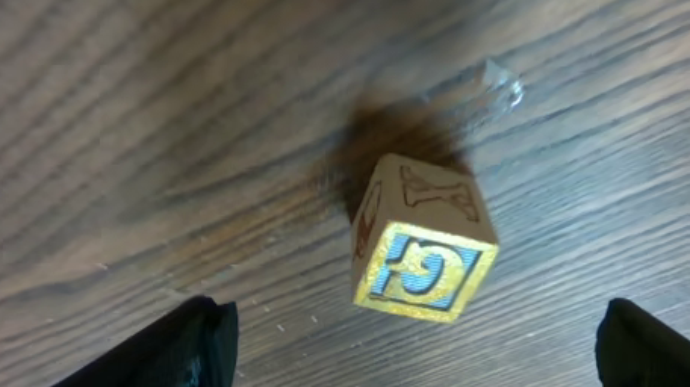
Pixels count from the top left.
gripper-frame vertical shift to the blue-faced cube = 5 mm up
the blue-faced cube lateral offset = 6 mm right
tool tip to the blue-faced cube along axis = 24 mm
